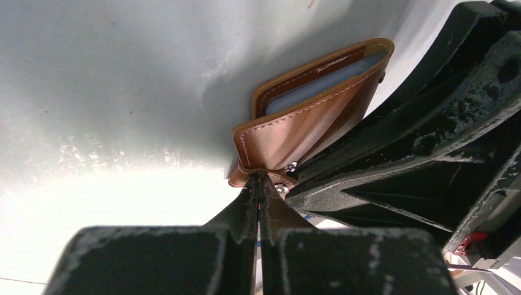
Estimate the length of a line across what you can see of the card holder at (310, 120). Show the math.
Actual span ≈ 10.3 cm
Opposite edges: (230, 183), (372, 39)
Span in the image = √((372 - 230)² + (183 - 39)²) = 202 px
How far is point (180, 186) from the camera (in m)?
0.128
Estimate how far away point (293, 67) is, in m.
0.112
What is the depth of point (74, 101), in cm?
7.1
